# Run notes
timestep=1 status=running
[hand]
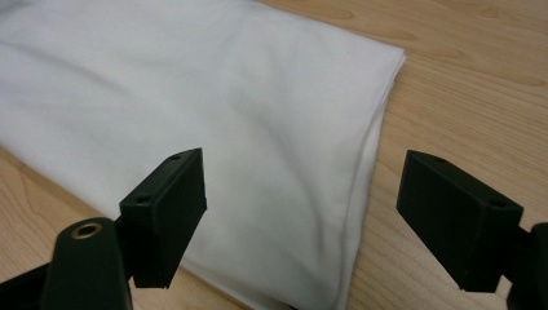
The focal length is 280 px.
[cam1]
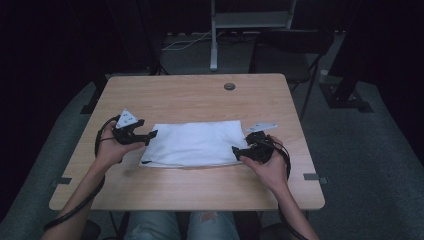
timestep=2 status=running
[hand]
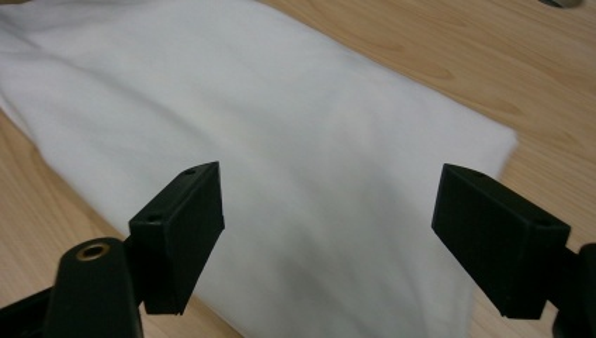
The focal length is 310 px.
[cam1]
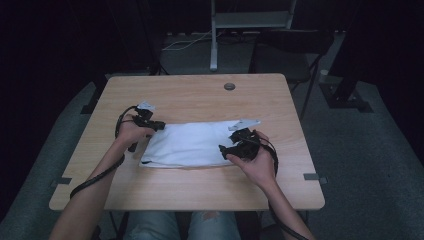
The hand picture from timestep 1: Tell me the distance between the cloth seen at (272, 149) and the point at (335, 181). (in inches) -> About 1.5 in
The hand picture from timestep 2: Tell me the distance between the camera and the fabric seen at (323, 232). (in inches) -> About 6.1 in
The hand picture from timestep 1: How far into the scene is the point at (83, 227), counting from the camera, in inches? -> About 2.5 in
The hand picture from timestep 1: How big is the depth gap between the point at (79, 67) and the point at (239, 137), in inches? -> About 1.3 in
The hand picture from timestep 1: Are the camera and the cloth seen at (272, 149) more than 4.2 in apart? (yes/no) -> Yes
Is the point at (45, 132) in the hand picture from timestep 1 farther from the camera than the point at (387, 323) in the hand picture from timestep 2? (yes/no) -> Yes
